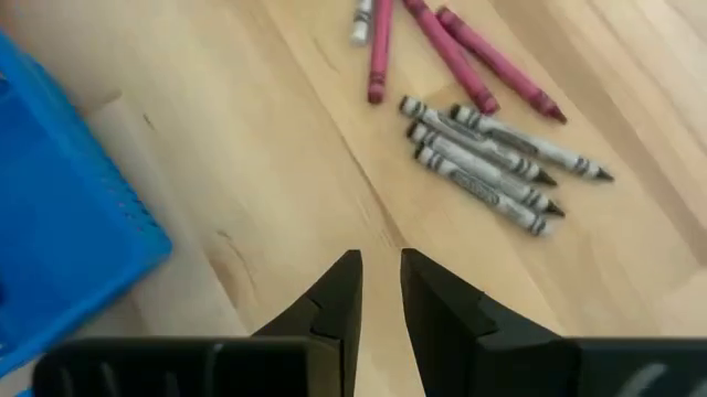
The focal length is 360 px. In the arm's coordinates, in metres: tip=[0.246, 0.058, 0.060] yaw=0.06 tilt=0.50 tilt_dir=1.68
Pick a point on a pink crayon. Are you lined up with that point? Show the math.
Pink crayon: pixel (379, 49)
Where the gripper would land: (376, 257)
Error right in the picture: about 0.002 m
Error up in the picture: about 0.110 m
Picture right, in the arm's axes = (cos(yaw), sin(yaw)) = (cos(0.06), sin(0.06)) = (0.998, 0.060)
Picture up, in the arm's axes = (-sin(yaw), cos(yaw)) = (-0.060, 0.998)
Move = error right * picture right + error up * picture up = 0.002 * (0.998, 0.060) + 0.110 * (-0.060, 0.998) = (-0.005, 0.110) m
Target = tip + move = (0.246, 0.058) + (-0.005, 0.110) = (0.241, 0.168) m
Distance to move = sqrt((-0.005)^2 + 0.110^2) = 0.110 m
Lined up (within 0.02 m)? 0.110 >= 0.02, so no
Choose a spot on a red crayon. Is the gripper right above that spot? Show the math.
Red crayon: pixel (472, 42)
Where the gripper would land: (376, 257)
Error right in the picture: about 0.052 m
Error up in the picture: about 0.115 m
Picture right, in the arm's axes = (cos(yaw), sin(yaw)) = (cos(0.06), sin(0.06)) = (0.998, 0.060)
Picture up, in the arm's axes = (-sin(yaw), cos(yaw)) = (-0.060, 0.998)
Move = error right * picture right + error up * picture up = 0.052 * (0.998, 0.060) + 0.115 * (-0.060, 0.998) = (0.045, 0.118) m
Target = tip + move = (0.246, 0.058) + (0.045, 0.118) = (0.291, 0.176) m
Distance to move = sqrt(0.045^2 + 0.118^2) = 0.126 m
Lined up (within 0.02 m)? 0.126 >= 0.02, so no
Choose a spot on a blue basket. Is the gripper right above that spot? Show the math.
Blue basket: pixel (84, 242)
Where the gripper would land: (376, 257)
Error right in the picture: about -0.150 m
Error up in the picture: about 0.007 m
Picture right, in the arm's axes = (cos(yaw), sin(yaw)) = (cos(0.06), sin(0.06)) = (0.998, 0.060)
Picture up, in the arm's axes = (-sin(yaw), cos(yaw)) = (-0.060, 0.998)
Move = error right * picture right + error up * picture up = -0.150 * (0.998, 0.060) + 0.007 * (-0.060, 0.998) = (-0.150, -0.002) m
Target = tip + move = (0.246, 0.058) + (-0.150, -0.002) = (0.096, 0.056) m
Distance to move = sqrt((-0.150)^2 + (-0.002)^2) = 0.150 m
Lined up (within 0.02 m)? 0.150 >= 0.02, so no
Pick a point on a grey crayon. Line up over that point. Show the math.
Grey crayon: pixel (534, 147)
Where the gripper would land: (376, 257)
Error right in the picture: about 0.082 m
Error up in the picture: about 0.056 m
Picture right, in the arm's axes = (cos(yaw), sin(yaw)) = (cos(0.06), sin(0.06)) = (0.998, 0.060)
Picture up, in the arm's axes = (-sin(yaw), cos(yaw)) = (-0.060, 0.998)
Move = error right * picture right + error up * picture up = 0.082 * (0.998, 0.060) + 0.056 * (-0.060, 0.998) = (0.078, 0.061) m
Target = tip + move = (0.246, 0.058) + (0.078, 0.061) = (0.324, 0.119) m
Distance to move = sqrt(0.078^2 + 0.061^2) = 0.099 m
Already lined up (within 0.02 m)? 0.099 >= 0.02, so no
